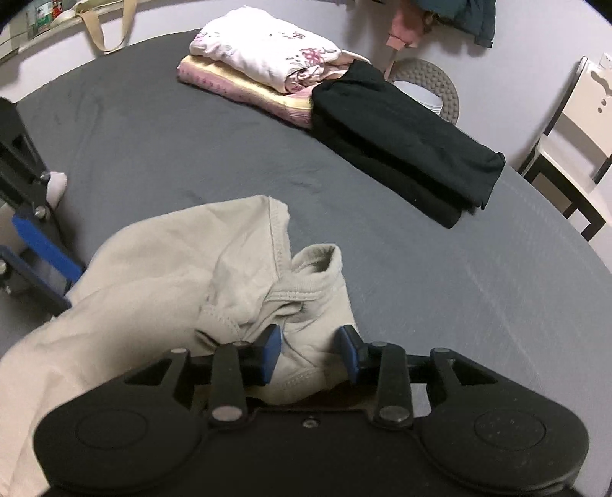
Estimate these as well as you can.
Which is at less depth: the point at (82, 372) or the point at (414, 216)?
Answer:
the point at (82, 372)
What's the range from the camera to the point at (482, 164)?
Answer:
approximately 9.4 in
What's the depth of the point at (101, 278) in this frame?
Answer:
approximately 4.6 in
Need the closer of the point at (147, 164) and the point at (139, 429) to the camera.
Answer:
the point at (139, 429)
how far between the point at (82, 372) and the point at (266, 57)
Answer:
approximately 12.9 in
